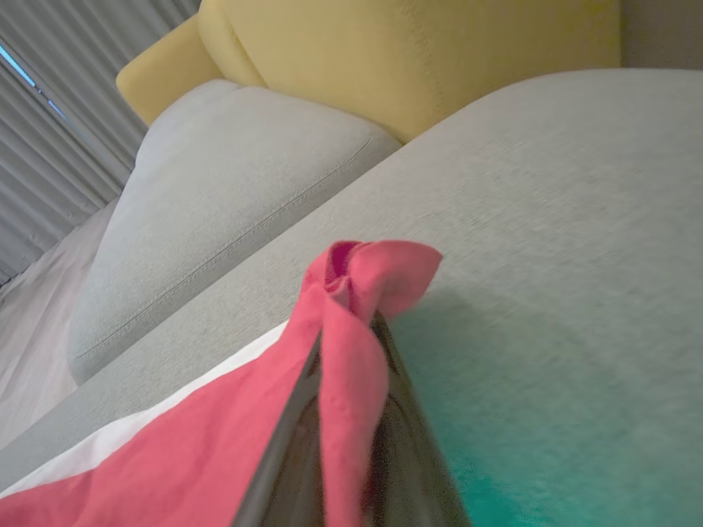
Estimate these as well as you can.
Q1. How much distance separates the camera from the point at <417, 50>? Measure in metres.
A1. 0.42 m

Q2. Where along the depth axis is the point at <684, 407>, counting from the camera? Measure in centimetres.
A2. 10 cm

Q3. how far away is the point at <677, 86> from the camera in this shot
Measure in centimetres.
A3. 23 cm

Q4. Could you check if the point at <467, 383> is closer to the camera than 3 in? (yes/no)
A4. no

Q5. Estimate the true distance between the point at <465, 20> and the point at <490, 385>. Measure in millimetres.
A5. 407 mm

